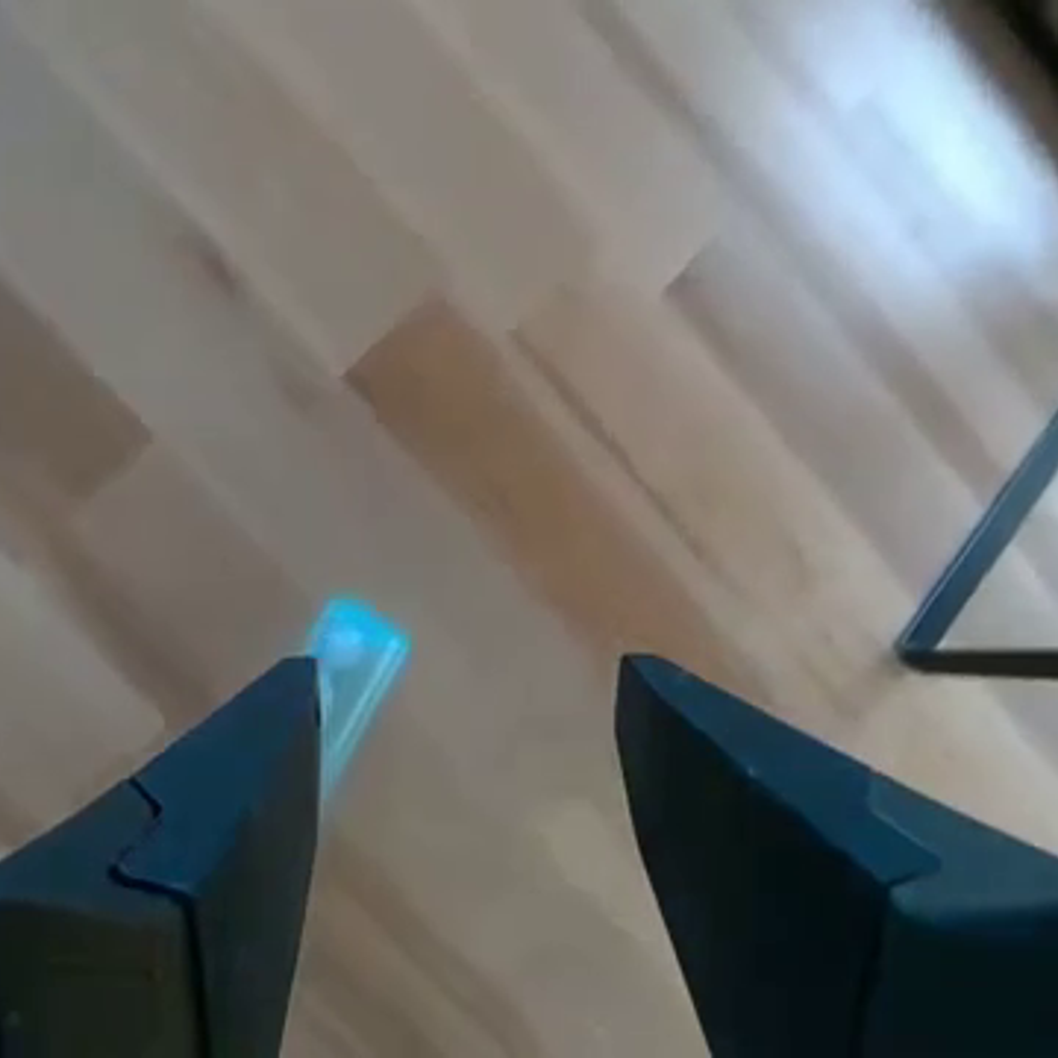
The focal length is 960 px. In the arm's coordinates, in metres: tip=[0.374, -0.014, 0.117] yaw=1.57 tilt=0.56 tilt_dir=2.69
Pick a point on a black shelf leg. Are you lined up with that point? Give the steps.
Black shelf leg: at (1038, 483)
Going straight down, the gripper lands at: (303, 676)
Error right in the image ≈ 0.250 m
Error up in the image ≈ 0.062 m
Image right, in the arm's axes = (cos(yaw), sin(yaw)) = (cos(1.57), sin(1.57)) = (0.001, 1.000)
Image up, in the arm's axes = (-sin(yaw), cos(yaw)) = (-1.000, 0.001)
Move = error right × image right + error up × image up = 0.250 × (0.001, 1.000) + 0.062 × (-1.000, 0.001) = (-0.062, 0.250) m
Target = tip + move = (0.374, -0.014) + (-0.062, 0.250) = (0.312, 0.236) m
Distance to move = √((-0.062)² + 0.250²) = 0.258 m
Lined up (within 0.02 m)? 0.258 ≥ 0.02, so no
